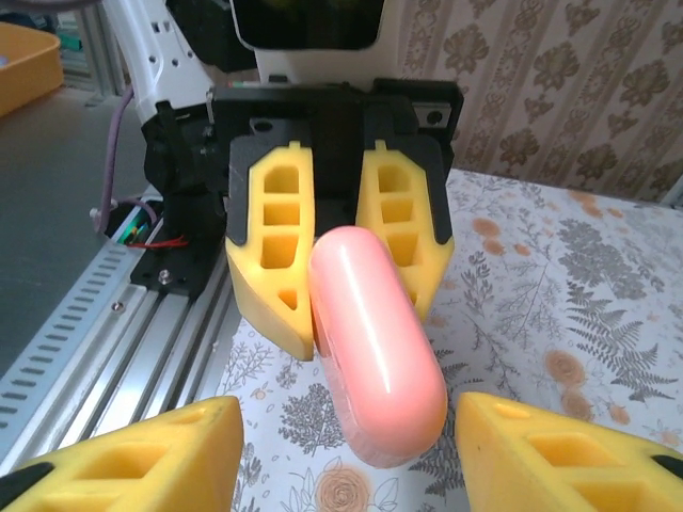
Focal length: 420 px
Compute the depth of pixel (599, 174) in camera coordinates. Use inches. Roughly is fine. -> 29
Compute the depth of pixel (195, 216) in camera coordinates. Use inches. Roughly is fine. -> 17
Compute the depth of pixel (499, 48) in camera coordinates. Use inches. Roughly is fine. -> 24
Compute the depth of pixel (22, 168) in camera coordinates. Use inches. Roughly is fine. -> 20
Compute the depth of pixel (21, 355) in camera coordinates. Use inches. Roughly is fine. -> 13
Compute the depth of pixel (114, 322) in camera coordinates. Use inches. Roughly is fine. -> 15
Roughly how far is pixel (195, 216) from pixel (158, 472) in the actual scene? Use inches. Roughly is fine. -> 16
